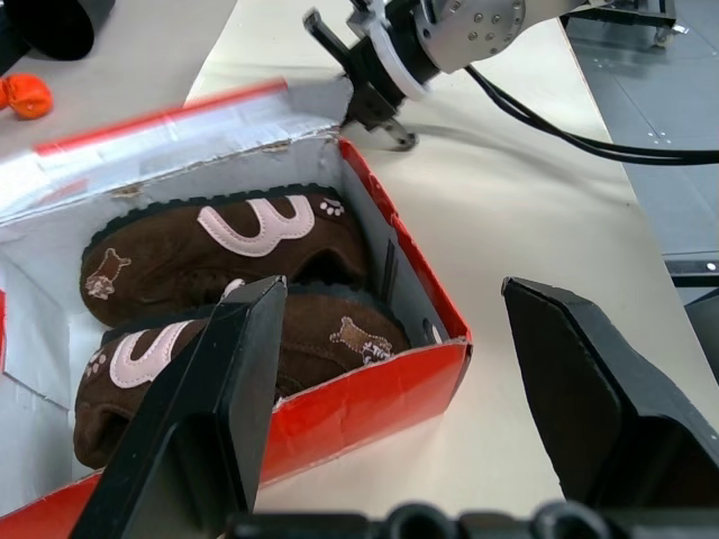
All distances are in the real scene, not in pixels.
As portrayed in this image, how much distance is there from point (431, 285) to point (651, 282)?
17.9 cm

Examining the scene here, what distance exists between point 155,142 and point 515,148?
270mm

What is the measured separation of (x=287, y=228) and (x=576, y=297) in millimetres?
167

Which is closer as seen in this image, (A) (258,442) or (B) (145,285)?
(A) (258,442)

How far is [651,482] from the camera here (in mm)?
63

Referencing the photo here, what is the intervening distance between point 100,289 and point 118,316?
0.66 inches

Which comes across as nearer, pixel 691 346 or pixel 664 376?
pixel 664 376

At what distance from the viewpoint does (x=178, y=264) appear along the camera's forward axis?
219 millimetres

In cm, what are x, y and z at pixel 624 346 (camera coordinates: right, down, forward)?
(4.2, 1.2, 6.9)

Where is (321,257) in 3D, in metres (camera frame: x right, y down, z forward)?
(-0.020, -0.006, 0.232)

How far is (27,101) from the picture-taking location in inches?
14.93

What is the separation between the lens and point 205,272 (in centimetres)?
22.4

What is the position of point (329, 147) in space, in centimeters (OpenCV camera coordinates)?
(-1.8, -7.2, 26.0)

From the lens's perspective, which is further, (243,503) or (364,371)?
(364,371)

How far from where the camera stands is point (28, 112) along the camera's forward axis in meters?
0.385

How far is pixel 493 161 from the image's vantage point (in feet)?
1.159

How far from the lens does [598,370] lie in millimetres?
66

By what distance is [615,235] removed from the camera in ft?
1.012

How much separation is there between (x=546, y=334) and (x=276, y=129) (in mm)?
215

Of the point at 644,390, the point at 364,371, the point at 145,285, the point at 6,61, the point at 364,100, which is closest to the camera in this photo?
the point at 644,390

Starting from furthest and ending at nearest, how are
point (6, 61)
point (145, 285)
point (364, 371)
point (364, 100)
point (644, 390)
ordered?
1. point (6, 61)
2. point (364, 100)
3. point (145, 285)
4. point (364, 371)
5. point (644, 390)

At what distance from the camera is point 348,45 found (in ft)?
1.458

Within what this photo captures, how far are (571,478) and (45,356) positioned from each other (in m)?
0.248
